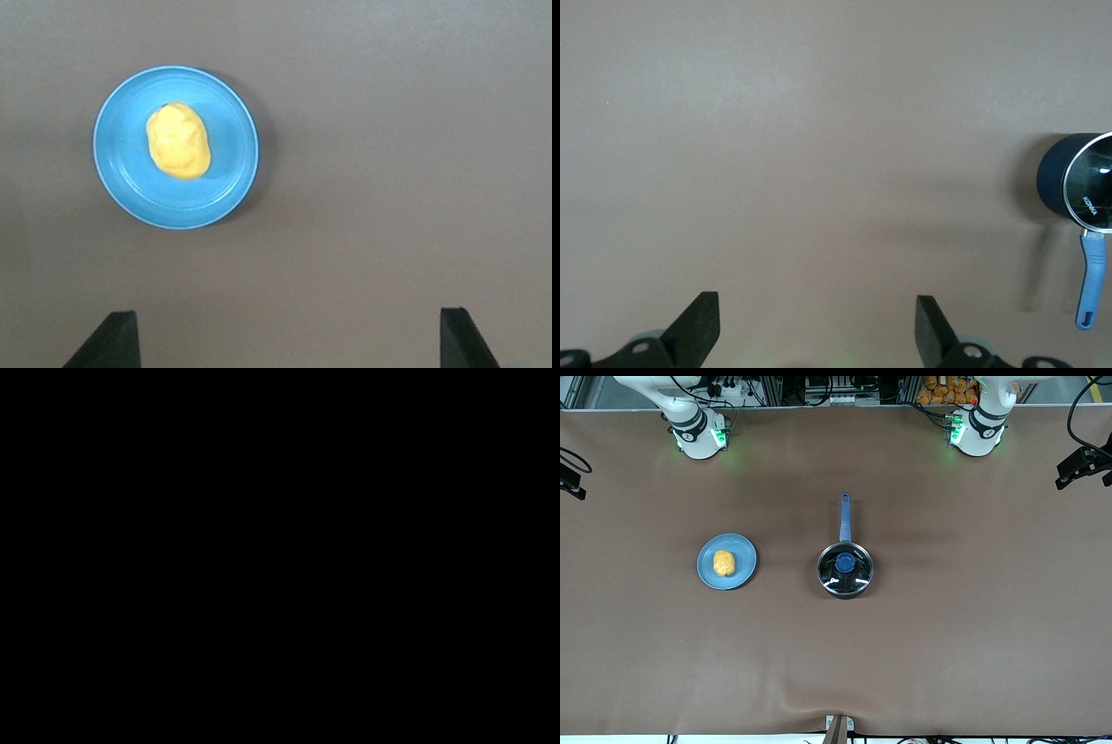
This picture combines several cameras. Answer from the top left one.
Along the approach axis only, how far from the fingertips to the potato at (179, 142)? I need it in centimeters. Roughly 41.4 centimeters
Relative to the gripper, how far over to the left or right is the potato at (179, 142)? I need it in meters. Left: 0.146 meters
